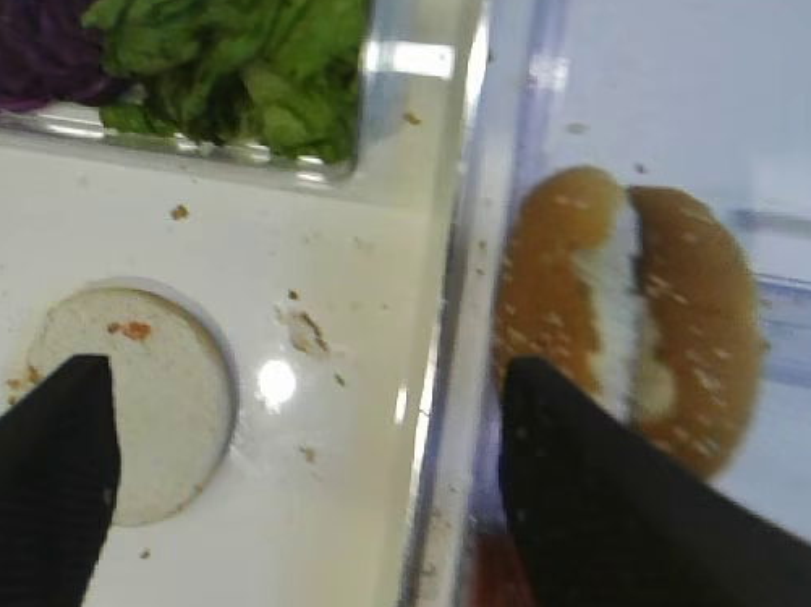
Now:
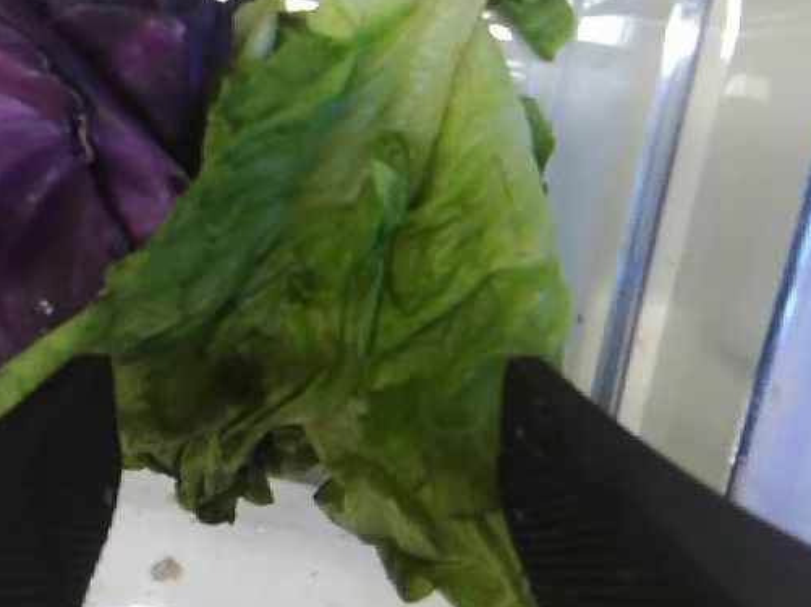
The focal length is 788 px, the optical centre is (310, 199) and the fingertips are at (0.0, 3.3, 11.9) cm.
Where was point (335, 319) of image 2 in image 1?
[255, 14]
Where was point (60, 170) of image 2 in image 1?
out of view
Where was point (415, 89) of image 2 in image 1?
out of view
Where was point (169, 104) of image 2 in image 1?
out of view
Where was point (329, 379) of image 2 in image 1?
[251, 38]
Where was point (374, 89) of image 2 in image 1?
out of view
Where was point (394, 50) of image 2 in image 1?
out of view
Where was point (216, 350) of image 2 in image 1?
[193, 26]
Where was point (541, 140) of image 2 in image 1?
out of view
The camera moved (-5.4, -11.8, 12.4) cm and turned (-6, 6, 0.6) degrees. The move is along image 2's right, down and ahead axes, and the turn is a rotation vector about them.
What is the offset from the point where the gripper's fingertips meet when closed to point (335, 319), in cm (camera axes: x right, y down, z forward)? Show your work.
Match in image 1: (255, 14)
Lens distortion: small
Without the rotation = (255, 14) rotated by (6, -6, -0.6) degrees = (166, -78)
Disparity in y = -78 - 319 = -397 px
Pixels from centre = -78 - 199 = -277 px
Depth = (focal length * move down - pixels from centre * move ahead) / disparity = (788 * (-11.8) - (-277) * 12.4) / (-397) = (-9298.4 - (-3434.8)) / (-397) = -5863.6 / (-397) = 14.8 cm
Right of the camera = (x - centre x) * depth / focal length = (335 - 310) * 14.8 / 788 = 0.5 cm
Down from the camera = (y - centre y) * depth / focal length = (319 - 199) * 14.8 / 788 = 2.3 cm
From the fingertips = (right, down, depth) - fingertips = (0.5, 2.3, 14.8) - (0.0, 3.3, 11.9) = (0.5, -1.0, 2.9) cm
Would the fingertips close on that exact spot? no
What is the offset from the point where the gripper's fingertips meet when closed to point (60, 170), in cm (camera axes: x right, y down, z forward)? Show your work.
Match in image 1: out of view, so can't triangulate
Estimated depth ≈ 13.7 cm
Right of the camera = (x - centre x) * depth / focal length = (60 - 310) * 13.7 / 788 = -4.3 cm
Down from the camera = (y - centre y) * depth / focal length = (170 - 199) * 13.7 / 788 = -0.5 cm
From the fingertips = (right, down, depth) - fingertips = (-4.3, -0.5, 13.7) - (0.0, 3.3, 11.9) = (-4.3, -3.8, 1.8) cm
Would the fingertips close on that exact spot? no
